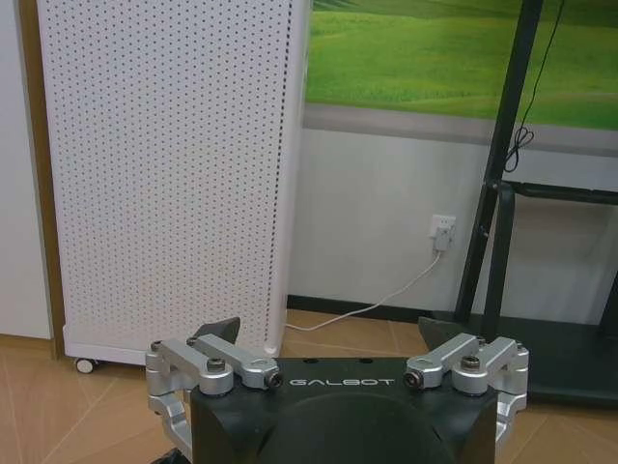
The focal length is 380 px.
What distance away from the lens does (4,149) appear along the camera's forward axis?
885 mm

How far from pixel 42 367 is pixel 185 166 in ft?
2.315

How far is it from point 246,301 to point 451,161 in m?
0.855

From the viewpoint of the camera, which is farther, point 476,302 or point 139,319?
point 476,302

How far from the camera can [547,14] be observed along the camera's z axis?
1164 mm

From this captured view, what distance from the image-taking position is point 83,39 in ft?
2.569

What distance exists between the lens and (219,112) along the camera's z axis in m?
0.811

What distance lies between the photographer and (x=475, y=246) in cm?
124.1

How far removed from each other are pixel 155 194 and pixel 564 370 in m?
1.221

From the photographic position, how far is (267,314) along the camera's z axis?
0.940 m

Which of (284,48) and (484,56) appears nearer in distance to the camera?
(284,48)

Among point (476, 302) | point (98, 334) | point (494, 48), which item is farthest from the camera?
point (476, 302)

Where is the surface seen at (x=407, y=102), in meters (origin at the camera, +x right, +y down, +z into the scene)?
(0.324, -0.449, 1.267)

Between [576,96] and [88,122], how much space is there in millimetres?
1427

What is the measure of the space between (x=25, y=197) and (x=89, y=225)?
18.0 cm

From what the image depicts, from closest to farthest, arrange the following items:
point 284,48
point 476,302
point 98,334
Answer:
point 284,48 → point 98,334 → point 476,302

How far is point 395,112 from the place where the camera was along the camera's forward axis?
1.278 metres

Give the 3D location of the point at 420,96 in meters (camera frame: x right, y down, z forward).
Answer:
(0.367, -0.469, 1.258)

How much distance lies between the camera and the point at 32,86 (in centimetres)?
85.6

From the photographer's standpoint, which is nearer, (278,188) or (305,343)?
(278,188)

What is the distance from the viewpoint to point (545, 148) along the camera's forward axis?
1.275 metres

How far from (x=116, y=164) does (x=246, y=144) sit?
303 millimetres

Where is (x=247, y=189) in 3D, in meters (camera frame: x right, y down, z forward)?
(-0.140, -0.106, 0.853)
